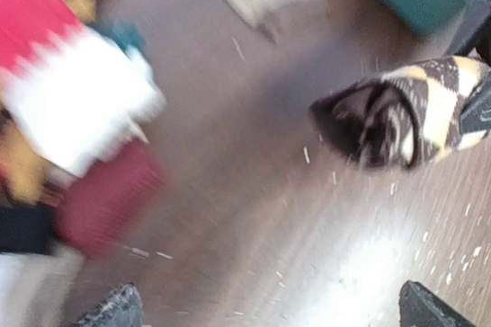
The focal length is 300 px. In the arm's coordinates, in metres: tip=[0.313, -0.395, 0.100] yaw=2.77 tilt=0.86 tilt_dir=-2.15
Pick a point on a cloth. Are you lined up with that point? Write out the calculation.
Cloth: at (397, 118)
Going straight down, the gripper lands at: (238, 288)
Gap right in the picture: about 0.054 m
Gap up in the picture: about 0.073 m
Picture right, in the arm's axes = (cos(yaw), sin(yaw)) = (cos(2.77), sin(2.77)) = (-0.932, 0.363)
Picture up, in the arm's axes = (-sin(yaw), cos(yaw)) = (-0.363, -0.932)
Move = gap right * picture right + gap up * picture up = 0.054 * (-0.932, 0.363) + 0.073 * (-0.363, -0.932) = (-0.077, -0.048) m
New position = tip + move = (0.313, -0.395) + (-0.077, -0.048) = (0.236, -0.443) m
Distance to move = sqrt((-0.077)^2 + (-0.048)^2) = 0.091 m
Lined up (within 0.02 m)? 0.091 >= 0.02, so no
